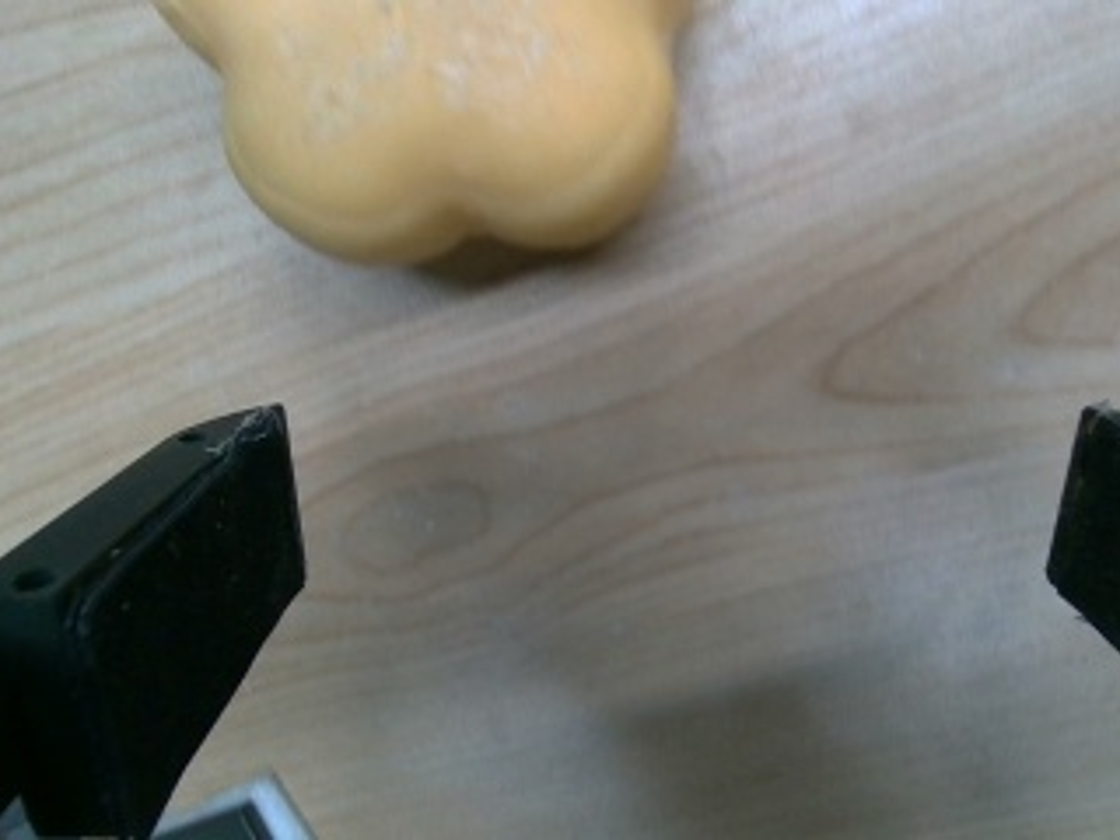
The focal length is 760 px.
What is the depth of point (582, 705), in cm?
12.3
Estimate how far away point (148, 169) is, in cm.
11.4
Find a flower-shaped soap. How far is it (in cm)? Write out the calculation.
Position in the image: (442, 120)
Edges: (225, 131), (670, 131)
Size in pixels = 670 - 225 = 445 px
Real size ≈ 4.7 cm
Distance from the camera = focal length * real size / size in pixels = 760 * 4.7 / 445 = 8.0 cm
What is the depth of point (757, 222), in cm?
10.8
